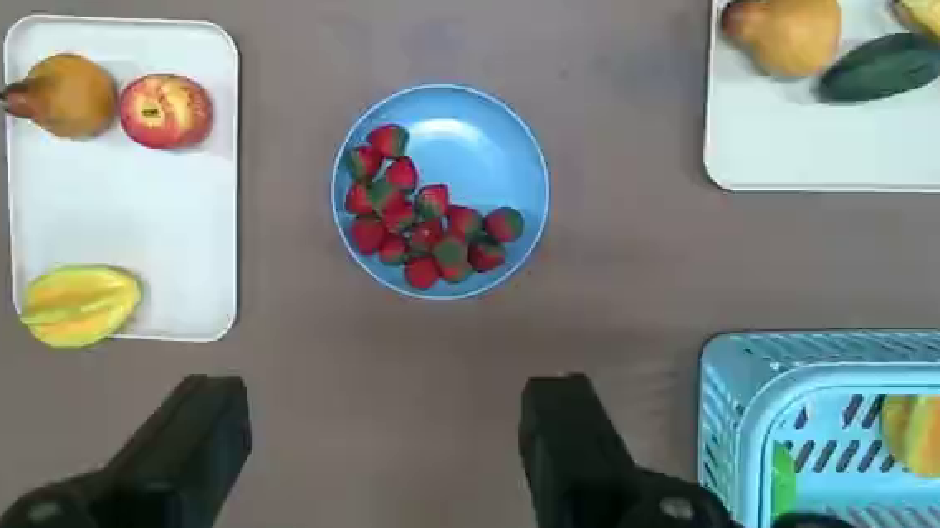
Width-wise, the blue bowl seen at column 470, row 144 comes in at 199mm.
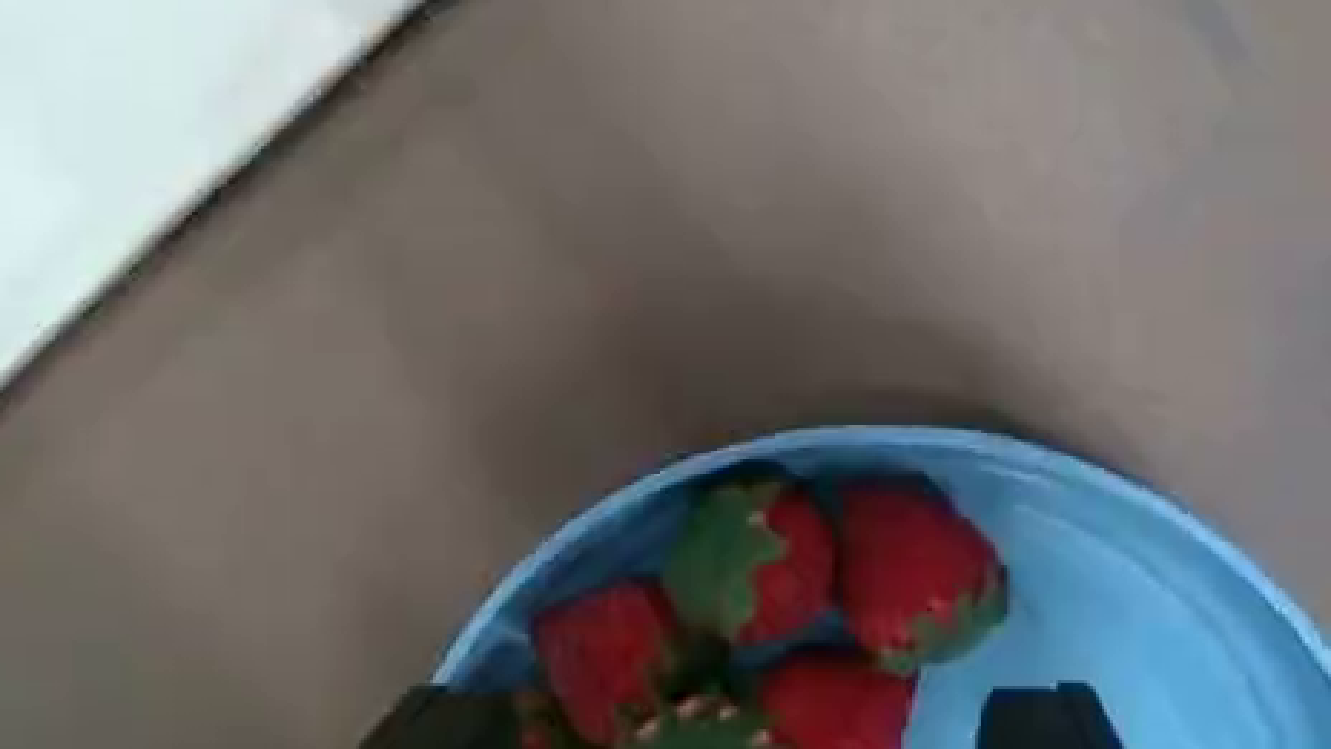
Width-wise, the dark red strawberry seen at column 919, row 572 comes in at 30mm.
